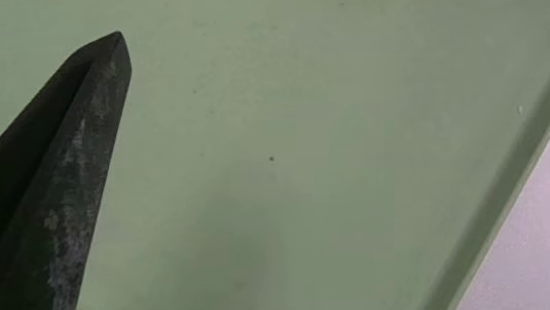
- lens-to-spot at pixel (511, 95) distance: 26.3 cm.
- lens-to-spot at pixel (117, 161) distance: 25.9 cm.
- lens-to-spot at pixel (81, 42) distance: 26.3 cm.
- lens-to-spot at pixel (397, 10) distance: 26.5 cm.
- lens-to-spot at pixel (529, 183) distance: 26.2 cm.
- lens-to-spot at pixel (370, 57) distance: 26.3 cm.
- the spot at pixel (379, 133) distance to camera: 26.1 cm.
